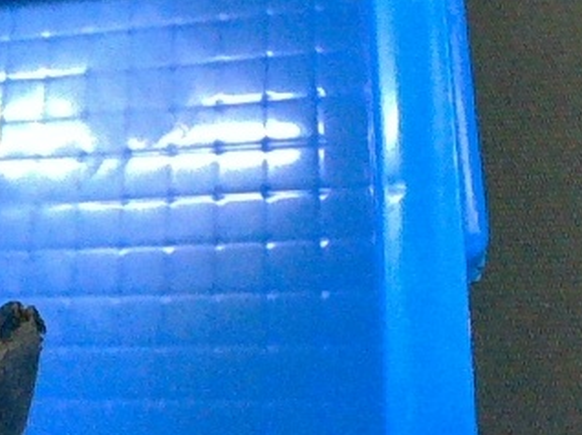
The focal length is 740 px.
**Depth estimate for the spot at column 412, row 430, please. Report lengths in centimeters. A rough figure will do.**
12 centimeters

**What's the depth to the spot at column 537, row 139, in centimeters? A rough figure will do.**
31 centimeters

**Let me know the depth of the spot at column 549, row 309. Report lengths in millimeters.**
291 millimeters

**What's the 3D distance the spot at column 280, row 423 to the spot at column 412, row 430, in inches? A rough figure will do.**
7 inches

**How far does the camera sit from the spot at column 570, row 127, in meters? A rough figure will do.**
0.31 meters

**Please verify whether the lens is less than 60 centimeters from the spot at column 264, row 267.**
yes

